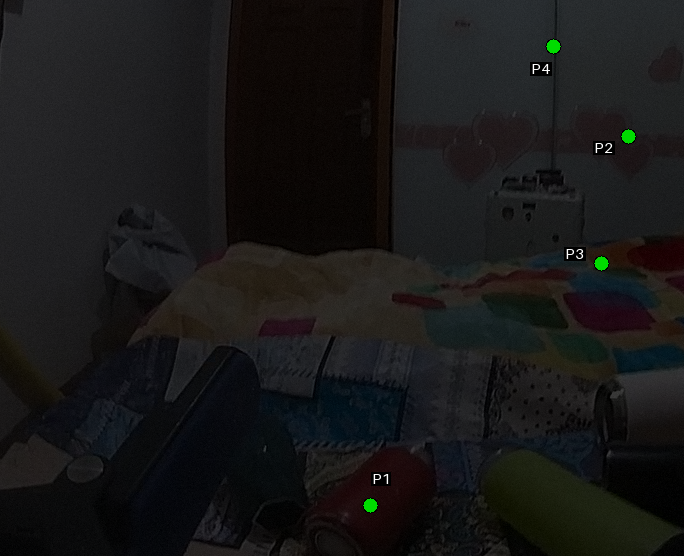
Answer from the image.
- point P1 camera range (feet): 1.2
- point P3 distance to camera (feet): 4.0
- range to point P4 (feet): 6.9
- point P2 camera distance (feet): 7.0
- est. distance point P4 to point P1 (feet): 7.4
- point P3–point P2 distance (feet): 4.1
